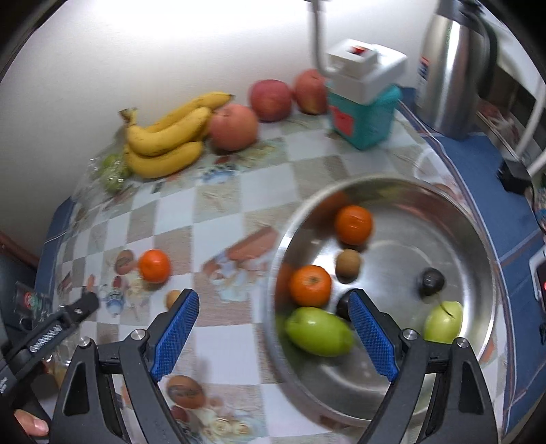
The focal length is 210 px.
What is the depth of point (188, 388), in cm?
16.6
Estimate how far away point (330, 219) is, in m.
0.201
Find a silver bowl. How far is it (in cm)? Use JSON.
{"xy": [421, 229], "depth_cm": 18.5}
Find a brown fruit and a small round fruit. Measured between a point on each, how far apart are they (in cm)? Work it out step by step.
Brown fruit: at (184, 390), depth ≈ 16.5 cm
Small round fruit: at (311, 281), depth ≈ 16.5 cm
Offset across the image ≈ 18.2 cm
Depth offset = 16.5 - 16.5 = 0.0 cm
Total distance = √(offset across the image² + depth offset²) = √(18.2² + 0.0²) = 18.2 cm
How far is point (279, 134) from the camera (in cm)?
29.5
